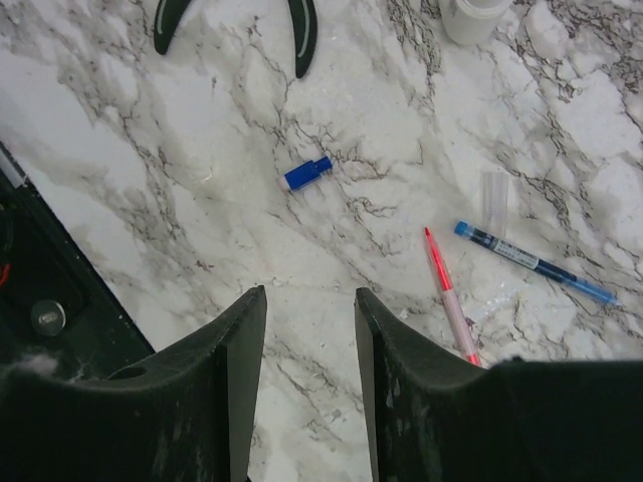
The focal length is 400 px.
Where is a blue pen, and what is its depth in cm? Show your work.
Location: (463, 230)
Edges: (456, 226), (617, 303)
Size in the image = sqrt((617 - 456)^2 + (303 - 226)^2) = 178 px
Actual size ≈ 11.9 cm
Distance from the camera = focal length * actual size / size in the image = 400 * 11.9 / 178 = 26.7 cm
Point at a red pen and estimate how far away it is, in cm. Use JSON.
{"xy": [449, 298], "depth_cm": 27.2}
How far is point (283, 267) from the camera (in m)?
0.293
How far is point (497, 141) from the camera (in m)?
0.268
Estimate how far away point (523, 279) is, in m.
0.272
